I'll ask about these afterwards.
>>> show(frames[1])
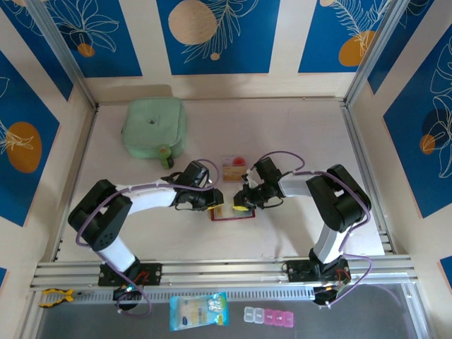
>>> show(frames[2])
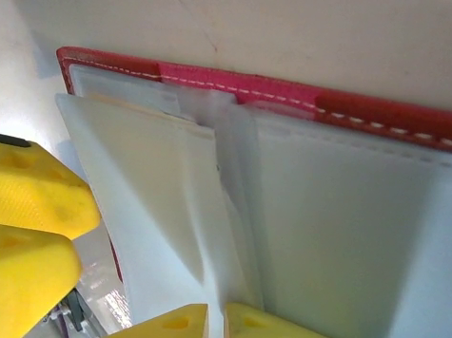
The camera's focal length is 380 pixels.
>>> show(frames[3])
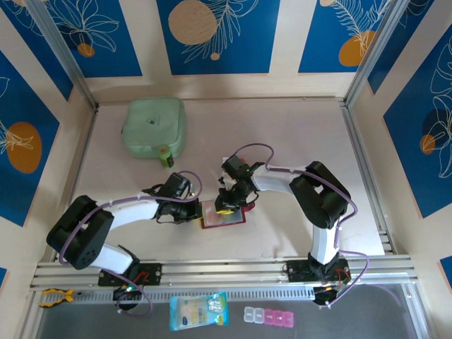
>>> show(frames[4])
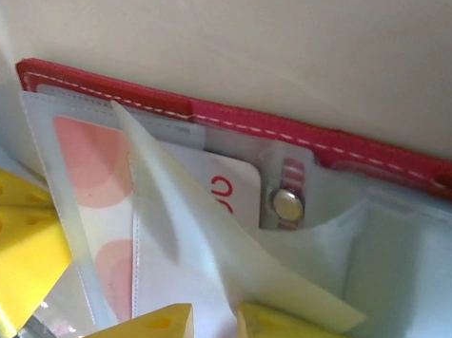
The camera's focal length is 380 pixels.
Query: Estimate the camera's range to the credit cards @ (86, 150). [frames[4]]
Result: 9.7 centimeters
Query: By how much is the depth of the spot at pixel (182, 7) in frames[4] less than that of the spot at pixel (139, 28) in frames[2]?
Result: 2.5 centimeters
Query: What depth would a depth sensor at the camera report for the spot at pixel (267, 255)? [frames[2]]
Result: 8.4 centimeters
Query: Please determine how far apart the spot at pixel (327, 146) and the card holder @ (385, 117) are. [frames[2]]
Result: 1.1 centimeters
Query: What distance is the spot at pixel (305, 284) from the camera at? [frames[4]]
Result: 7.3 centimeters
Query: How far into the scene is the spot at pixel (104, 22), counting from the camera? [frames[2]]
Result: 10.5 centimeters
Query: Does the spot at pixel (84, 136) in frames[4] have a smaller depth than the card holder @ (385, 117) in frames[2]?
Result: No
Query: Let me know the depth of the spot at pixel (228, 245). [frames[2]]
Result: 9.1 centimeters
